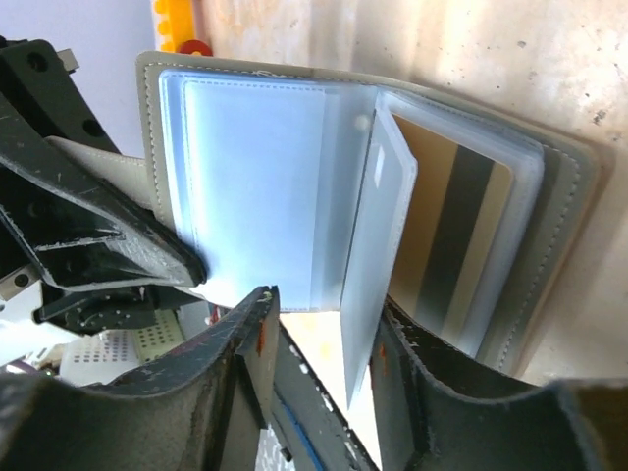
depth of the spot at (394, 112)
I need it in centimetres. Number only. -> 13.1
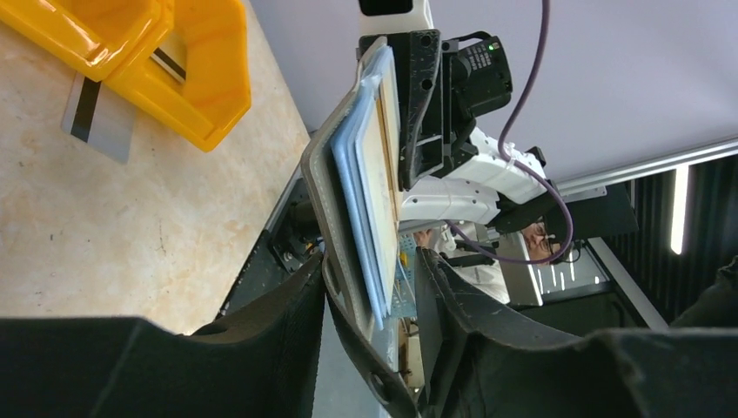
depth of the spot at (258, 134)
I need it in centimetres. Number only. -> 56.3
